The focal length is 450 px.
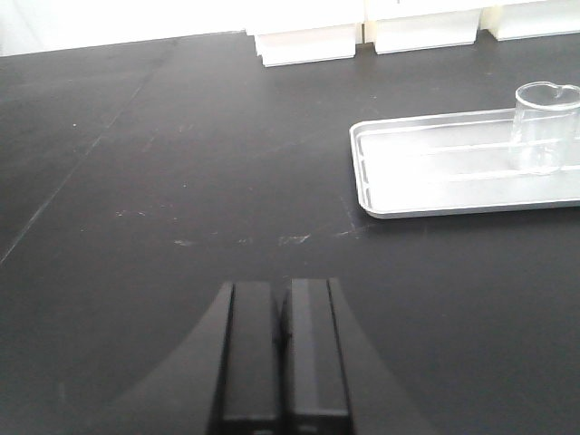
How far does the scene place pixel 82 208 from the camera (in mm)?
403

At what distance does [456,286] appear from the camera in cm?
27.6

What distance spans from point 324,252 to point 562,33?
477mm

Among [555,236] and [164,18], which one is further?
[164,18]

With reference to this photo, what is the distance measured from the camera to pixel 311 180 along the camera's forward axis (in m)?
0.389

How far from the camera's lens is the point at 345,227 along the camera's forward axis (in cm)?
33.4

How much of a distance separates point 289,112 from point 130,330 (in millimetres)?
300

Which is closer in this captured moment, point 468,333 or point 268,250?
point 468,333

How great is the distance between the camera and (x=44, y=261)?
349 millimetres

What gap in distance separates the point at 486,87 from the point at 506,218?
0.216 m

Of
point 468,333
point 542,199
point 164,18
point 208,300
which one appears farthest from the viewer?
point 164,18

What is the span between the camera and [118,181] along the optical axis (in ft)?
1.421

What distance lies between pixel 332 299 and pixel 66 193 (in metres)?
0.394

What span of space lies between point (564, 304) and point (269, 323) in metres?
0.230

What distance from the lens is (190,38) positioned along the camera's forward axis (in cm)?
79.4

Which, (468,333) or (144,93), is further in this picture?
(144,93)

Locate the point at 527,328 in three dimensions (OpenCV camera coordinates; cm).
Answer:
(13.6, 7.2, 24.8)

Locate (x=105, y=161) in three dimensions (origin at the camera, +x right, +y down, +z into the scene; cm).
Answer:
(-18.6, -3.9, 47.0)

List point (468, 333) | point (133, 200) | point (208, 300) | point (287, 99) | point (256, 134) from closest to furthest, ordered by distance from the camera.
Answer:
point (468, 333)
point (208, 300)
point (133, 200)
point (256, 134)
point (287, 99)

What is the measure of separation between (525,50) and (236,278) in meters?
0.463

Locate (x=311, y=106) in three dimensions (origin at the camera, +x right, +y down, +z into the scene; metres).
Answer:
(0.034, -0.105, 0.504)

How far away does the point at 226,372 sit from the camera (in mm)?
85

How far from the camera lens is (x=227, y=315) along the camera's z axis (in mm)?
100
